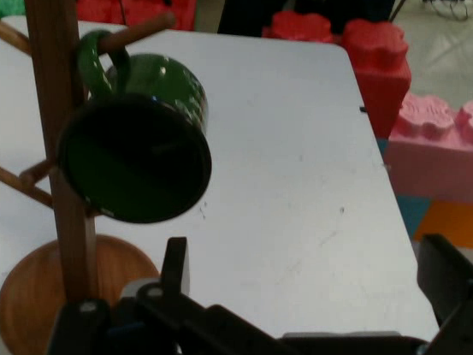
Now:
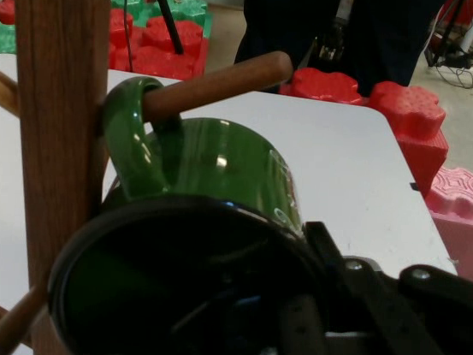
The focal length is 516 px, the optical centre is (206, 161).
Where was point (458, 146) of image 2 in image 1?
[448, 77]
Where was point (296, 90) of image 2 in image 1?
[273, 32]
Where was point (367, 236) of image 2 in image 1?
[317, 150]
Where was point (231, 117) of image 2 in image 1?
[210, 60]
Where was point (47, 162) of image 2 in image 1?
[48, 81]
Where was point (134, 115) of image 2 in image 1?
[93, 51]
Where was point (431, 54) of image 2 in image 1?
out of view
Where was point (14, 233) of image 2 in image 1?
[35, 159]
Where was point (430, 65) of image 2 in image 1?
out of view
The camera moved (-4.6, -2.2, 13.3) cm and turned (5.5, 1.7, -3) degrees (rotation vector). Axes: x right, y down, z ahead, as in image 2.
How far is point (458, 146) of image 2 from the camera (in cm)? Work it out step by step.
Match in image 1: (448, 77)
Lens distortion: small
With the camera's turn undone = (448, 77) rotated by (-5.5, -1.7, 3) degrees = (430, 140)
Parallax in x = 430 - 458 = -28 px
Pixels from centre = 430 - 206 = 224 px
Depth = (focal length · move right - pixels from centre · move ahead) / parallax = (516 · (-4.6) - 224 · 13.3) / (-28) = (-2373.6 - 2979.2) / (-28) = -5352.8 / (-28) = 191.2 cm
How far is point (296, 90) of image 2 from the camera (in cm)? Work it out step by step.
Match in image 1: (273, 32)
Lens distortion: small
With the camera's turn undone = (273, 32) rotated by (-5.5, -1.7, 3) degrees = (262, 87)
Parallax in x = 262 - 296 = -34 px
Pixels from centre = 262 - 206 = 56 px
Depth = (focal length · move right - pixels from centre · move ahead) / parallax = (516 · (-4.6) - 56 · 13.3) / (-34) = (-2373.6 - 744.8) / (-34) = -3118.4 / (-34) = 91.7 cm
